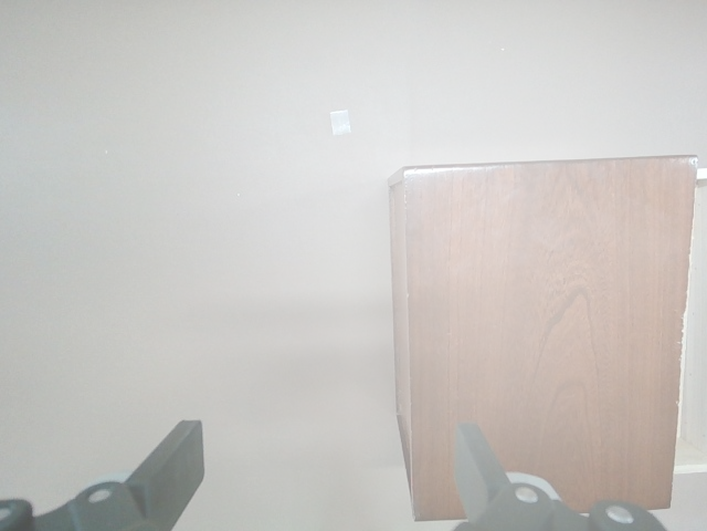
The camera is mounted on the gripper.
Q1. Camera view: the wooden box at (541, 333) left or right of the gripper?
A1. right

